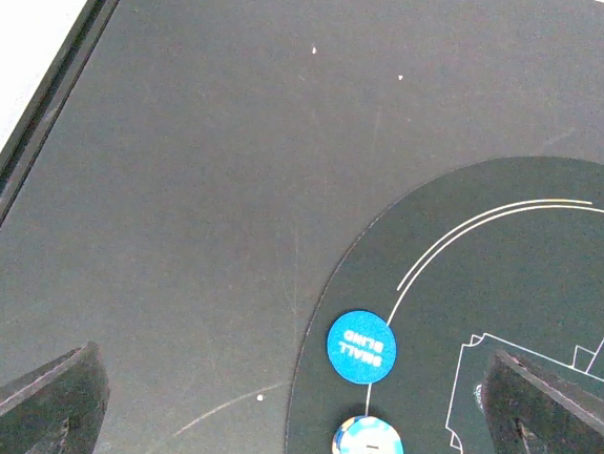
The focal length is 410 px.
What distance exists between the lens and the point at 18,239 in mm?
281

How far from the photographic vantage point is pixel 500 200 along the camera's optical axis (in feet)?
1.141

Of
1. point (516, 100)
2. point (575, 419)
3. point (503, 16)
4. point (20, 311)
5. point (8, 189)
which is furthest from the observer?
point (503, 16)

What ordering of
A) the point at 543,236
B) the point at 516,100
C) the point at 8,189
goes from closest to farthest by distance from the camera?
the point at 8,189, the point at 543,236, the point at 516,100

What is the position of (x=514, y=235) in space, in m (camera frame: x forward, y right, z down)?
(0.336, 0.172, 0.007)

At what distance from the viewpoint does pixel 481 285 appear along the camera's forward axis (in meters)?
0.315

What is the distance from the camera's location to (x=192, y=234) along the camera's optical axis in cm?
30.0

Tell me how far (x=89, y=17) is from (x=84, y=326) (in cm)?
28.5

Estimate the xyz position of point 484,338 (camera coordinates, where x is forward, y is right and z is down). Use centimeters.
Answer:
(29.8, 13.2, 8.1)

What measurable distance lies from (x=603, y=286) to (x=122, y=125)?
405 millimetres

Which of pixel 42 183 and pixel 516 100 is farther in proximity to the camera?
pixel 516 100

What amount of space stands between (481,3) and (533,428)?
0.487 meters

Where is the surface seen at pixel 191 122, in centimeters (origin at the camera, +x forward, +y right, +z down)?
(33.8, -9.1, -8.6)

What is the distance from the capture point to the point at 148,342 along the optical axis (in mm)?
267

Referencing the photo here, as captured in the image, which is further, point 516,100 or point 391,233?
point 516,100

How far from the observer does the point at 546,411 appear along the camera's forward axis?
72mm

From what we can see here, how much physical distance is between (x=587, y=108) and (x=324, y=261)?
0.315 m

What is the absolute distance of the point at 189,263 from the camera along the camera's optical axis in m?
0.292

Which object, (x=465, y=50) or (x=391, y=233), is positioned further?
(x=465, y=50)

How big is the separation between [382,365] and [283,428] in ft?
0.252

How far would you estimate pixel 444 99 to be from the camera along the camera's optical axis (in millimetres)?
385

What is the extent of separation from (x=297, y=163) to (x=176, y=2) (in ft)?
0.672

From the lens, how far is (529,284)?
321 millimetres
